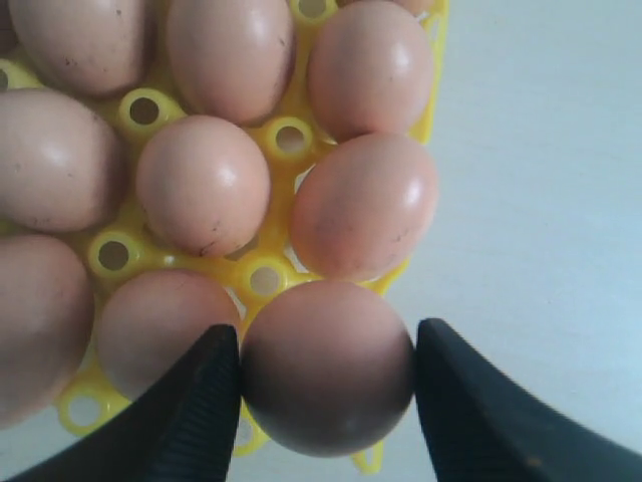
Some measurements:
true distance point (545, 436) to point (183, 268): 11 cm.
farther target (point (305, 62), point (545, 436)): Point (305, 62).
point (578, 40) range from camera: 23 cm.
